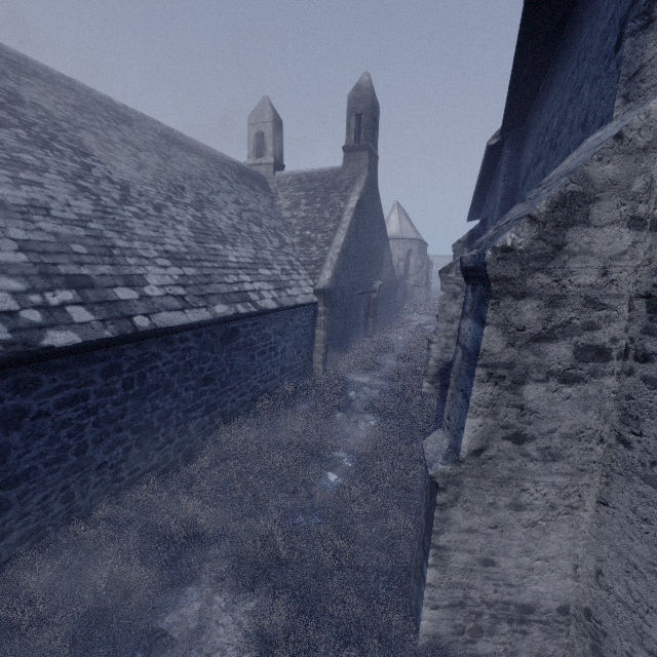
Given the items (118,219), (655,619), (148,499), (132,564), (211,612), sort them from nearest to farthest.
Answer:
(655,619) < (211,612) < (132,564) < (148,499) < (118,219)

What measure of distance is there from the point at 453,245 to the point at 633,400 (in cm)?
1100

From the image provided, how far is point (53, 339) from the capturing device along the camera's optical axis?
3980 millimetres

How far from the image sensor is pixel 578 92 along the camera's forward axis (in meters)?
3.73

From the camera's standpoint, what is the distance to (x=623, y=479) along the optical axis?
2695 millimetres

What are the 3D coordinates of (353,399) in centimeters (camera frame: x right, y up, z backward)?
(76, -215, -990)

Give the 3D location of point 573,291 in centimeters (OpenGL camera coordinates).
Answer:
(189, 29, -253)

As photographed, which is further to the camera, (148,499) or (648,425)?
(148,499)

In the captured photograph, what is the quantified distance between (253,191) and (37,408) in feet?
42.0

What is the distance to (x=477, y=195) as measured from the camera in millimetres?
13539

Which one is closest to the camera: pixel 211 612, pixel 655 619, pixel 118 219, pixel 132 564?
pixel 655 619

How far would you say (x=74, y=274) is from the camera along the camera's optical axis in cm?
487

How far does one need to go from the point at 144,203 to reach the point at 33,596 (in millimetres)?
7114

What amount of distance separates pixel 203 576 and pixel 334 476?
8.63 ft

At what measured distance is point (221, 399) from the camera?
7195mm

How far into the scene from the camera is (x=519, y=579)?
9.80 feet

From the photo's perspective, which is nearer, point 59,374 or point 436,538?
point 436,538

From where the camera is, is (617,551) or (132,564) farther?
(132,564)

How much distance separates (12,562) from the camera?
3.90 meters

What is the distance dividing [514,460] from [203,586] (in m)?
3.91

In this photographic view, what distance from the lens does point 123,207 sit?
22.6 feet

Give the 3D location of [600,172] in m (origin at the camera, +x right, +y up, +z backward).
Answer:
(1.96, 1.12, -2.37)

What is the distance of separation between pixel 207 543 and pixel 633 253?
5.73 metres
